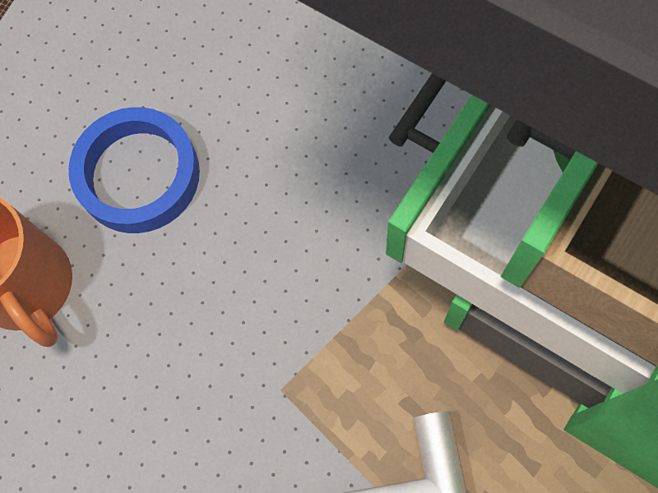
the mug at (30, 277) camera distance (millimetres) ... 579
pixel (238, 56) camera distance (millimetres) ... 705
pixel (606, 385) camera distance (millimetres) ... 540
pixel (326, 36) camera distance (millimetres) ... 707
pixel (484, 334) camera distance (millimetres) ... 580
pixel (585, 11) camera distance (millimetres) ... 304
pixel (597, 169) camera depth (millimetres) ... 407
